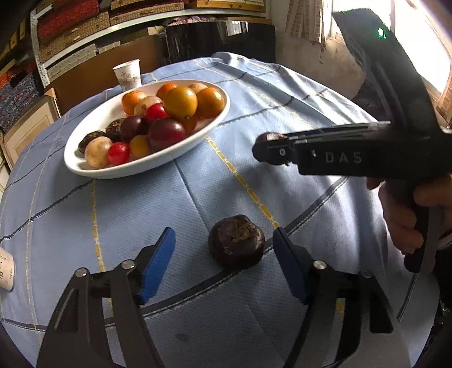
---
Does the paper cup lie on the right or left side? left
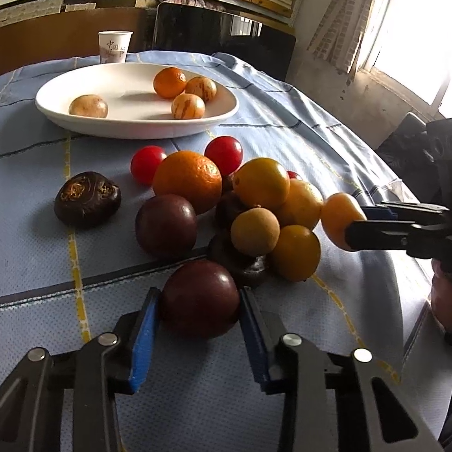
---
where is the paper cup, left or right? left
